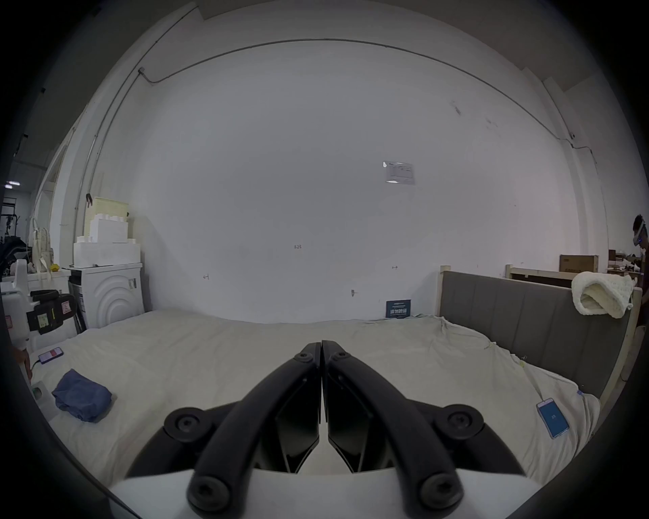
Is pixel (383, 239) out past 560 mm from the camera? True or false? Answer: true
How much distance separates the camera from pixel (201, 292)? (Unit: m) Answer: 1.135 m
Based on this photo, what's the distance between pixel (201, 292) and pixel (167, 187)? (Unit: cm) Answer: 87.5 cm
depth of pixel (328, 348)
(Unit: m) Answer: 0.094 m
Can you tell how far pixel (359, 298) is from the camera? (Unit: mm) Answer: 1167 mm
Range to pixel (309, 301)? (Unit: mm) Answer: 1156 mm
